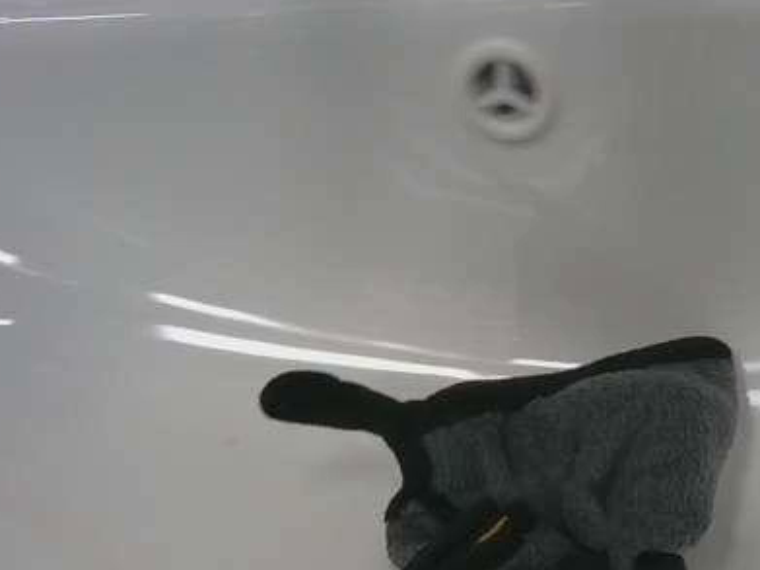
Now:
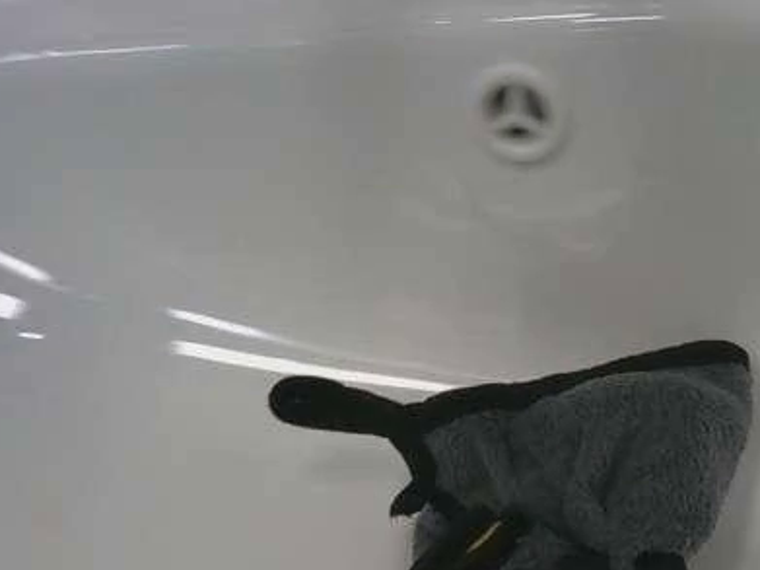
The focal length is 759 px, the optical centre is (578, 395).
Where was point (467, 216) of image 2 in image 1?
[452, 197]
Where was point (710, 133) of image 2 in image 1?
[704, 113]
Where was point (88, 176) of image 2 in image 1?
[49, 152]
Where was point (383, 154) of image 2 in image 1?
[364, 132]
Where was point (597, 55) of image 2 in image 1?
[587, 31]
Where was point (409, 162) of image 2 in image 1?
[390, 140]
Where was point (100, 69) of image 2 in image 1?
[56, 38]
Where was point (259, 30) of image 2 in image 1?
out of view
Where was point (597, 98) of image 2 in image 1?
[587, 76]
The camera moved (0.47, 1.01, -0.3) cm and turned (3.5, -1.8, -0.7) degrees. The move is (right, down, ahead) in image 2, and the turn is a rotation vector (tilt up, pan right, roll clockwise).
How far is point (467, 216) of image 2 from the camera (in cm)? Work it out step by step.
Match in image 1: (452, 197)
Lens distortion: small
With the camera's turn undone = (452, 197) rotated by (-3.5, 1.8, 0.7) degrees = (480, 245)
Disparity in y = 245 - 216 = 29 px
Pixels from centre = 245 - 395 = -150 px
Depth = (focal length · move down - pixels from centre · move ahead) / disparity = (759 · 1.01 - (-150) · (-0.3)) / 29 = (766.59 - 45) / 29 = 721.59 / 29 = 24.9 cm
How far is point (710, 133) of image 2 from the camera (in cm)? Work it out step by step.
Match in image 1: (704, 113)
Lens distortion: small
With the camera's turn undone = (704, 113) rotated by (-3.5, 1.8, 0.7) degrees = (729, 165)
Disparity in y = 165 - 133 = 32 px
Pixels from centre = 165 - 395 = -230 px
Depth = (focal length · move down - pixels from centre · move ahead) / disparity = (759 · 1.01 - (-230) · (-0.3)) / 32 = (766.59 - 69) / 32 = 697.59 / 32 = 21.8 cm
